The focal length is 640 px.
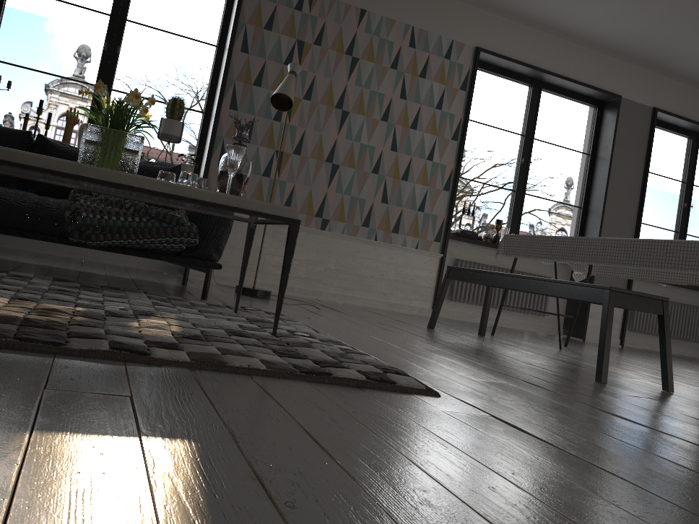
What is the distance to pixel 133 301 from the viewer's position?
2766mm

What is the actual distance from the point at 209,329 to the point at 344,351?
483mm

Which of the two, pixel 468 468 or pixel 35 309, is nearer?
pixel 468 468

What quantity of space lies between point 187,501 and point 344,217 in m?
4.88

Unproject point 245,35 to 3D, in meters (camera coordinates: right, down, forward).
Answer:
(-0.87, -1.89, 5.22)

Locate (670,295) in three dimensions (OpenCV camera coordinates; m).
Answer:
(3.73, 0.38, 7.52)

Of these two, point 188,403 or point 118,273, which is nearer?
point 188,403

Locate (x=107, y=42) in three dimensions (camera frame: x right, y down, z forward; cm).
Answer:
(-194, -177, 501)

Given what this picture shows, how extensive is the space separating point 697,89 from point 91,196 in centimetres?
668

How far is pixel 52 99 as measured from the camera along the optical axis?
32.4 meters

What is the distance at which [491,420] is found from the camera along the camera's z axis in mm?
1698

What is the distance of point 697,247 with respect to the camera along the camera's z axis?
3.35m

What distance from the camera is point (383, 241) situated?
5805 mm

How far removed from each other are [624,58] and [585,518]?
21.8 feet

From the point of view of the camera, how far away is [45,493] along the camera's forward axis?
30.3 inches

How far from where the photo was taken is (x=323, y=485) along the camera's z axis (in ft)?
3.19

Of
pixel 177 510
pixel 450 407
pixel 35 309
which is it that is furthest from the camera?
pixel 35 309

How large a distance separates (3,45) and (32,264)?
1317 inches

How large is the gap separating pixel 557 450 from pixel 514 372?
1.38 m

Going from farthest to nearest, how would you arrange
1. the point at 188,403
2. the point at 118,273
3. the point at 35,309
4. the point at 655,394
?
the point at 118,273, the point at 655,394, the point at 35,309, the point at 188,403

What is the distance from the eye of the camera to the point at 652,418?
225 centimetres

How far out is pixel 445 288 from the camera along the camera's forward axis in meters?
4.51

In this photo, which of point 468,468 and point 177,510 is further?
point 468,468
